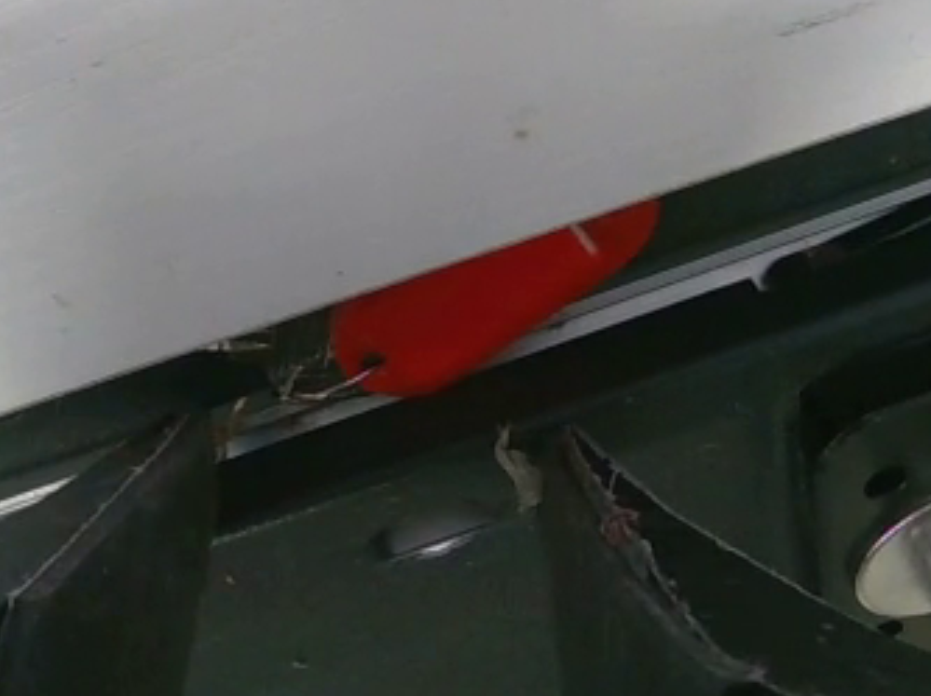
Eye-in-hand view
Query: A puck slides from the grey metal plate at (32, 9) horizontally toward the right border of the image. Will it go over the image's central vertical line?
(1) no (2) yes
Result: 2
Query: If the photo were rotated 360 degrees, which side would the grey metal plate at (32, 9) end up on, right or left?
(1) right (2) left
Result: 2
